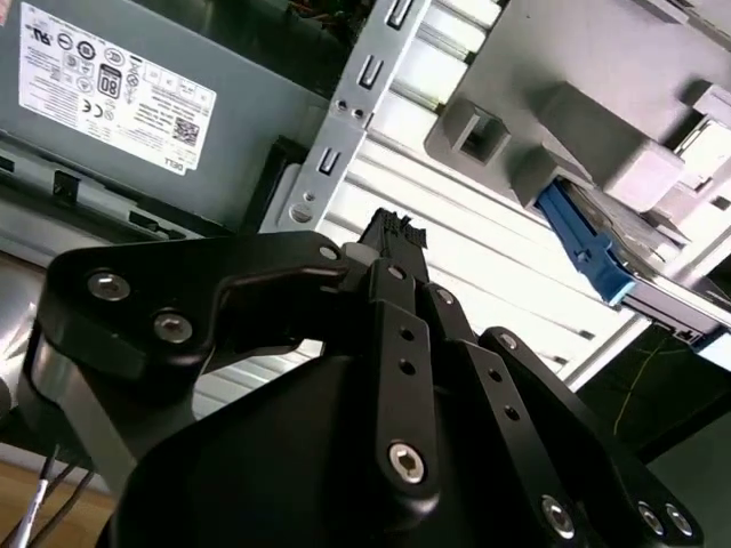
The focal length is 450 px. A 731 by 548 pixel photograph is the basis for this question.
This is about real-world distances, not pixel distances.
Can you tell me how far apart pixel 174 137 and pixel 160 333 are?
0.152 m

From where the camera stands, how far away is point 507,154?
1.126ft

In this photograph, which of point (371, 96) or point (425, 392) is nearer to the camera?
point (425, 392)

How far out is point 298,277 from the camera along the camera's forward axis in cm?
10.3

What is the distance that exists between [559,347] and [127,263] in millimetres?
449

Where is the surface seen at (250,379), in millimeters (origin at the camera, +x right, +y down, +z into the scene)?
(-121, 116, 484)

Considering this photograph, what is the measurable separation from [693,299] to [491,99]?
7.20 inches

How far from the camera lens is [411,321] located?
10.0cm

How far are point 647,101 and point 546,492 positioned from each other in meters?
0.336

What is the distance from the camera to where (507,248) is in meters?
0.395

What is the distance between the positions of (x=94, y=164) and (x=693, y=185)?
0.395m

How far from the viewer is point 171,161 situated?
201 millimetres

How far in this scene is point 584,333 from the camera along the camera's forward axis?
1.450 feet

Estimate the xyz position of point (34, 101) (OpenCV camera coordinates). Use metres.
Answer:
(-0.140, -0.073, 0.190)

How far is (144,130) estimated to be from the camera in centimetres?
19.4

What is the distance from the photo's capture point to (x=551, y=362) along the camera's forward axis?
1.514 ft

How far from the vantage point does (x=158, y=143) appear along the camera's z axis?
0.647 feet

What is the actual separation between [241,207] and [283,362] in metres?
0.284

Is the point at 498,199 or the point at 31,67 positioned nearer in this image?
the point at 31,67

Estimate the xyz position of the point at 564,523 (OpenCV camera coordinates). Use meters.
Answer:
(0.029, 0.036, 0.065)

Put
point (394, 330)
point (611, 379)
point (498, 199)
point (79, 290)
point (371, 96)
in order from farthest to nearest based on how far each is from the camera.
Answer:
point (611, 379) → point (498, 199) → point (371, 96) → point (394, 330) → point (79, 290)

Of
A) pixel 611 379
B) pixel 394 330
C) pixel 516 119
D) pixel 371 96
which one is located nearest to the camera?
pixel 394 330

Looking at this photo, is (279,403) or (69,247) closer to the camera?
(279,403)
